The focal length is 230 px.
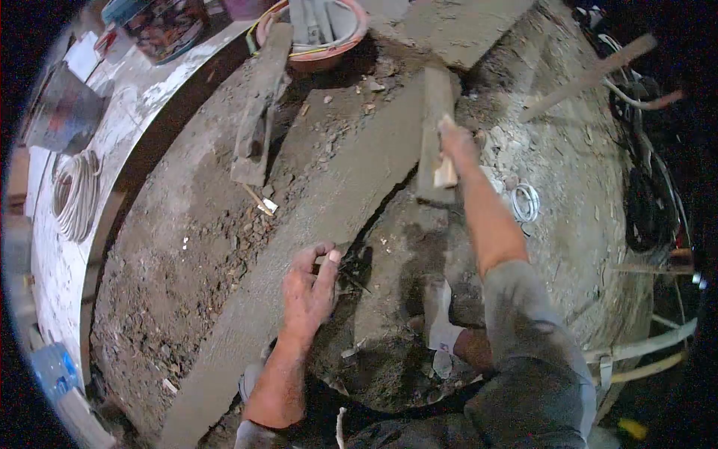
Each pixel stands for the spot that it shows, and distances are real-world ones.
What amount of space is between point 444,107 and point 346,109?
286 millimetres

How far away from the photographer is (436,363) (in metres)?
0.63

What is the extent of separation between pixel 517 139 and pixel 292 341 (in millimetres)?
987

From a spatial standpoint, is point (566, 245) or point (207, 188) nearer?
point (207, 188)

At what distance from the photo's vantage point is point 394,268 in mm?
616

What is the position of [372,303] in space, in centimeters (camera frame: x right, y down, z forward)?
(3.6, 20.3, 60.9)

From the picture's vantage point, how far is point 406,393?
2.038 ft

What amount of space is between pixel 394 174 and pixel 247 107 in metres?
0.42

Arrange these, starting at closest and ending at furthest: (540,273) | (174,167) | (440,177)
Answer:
(440,177) → (174,167) → (540,273)

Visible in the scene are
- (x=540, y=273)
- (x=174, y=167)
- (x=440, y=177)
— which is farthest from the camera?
(x=540, y=273)

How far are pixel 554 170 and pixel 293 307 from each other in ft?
3.85

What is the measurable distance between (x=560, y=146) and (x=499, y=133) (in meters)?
0.54

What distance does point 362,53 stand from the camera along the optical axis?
613mm

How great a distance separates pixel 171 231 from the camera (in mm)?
533

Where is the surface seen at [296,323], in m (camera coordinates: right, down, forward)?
(-0.076, 0.116, 0.259)

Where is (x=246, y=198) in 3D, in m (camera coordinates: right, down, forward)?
(-0.305, -0.086, 0.570)

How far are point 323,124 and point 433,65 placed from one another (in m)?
0.38

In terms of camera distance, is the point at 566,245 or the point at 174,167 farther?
the point at 566,245

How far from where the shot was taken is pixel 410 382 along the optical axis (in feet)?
2.04

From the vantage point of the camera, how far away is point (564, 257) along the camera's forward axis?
76.1 centimetres

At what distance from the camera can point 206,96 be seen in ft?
1.78

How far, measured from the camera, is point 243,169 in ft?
1.84
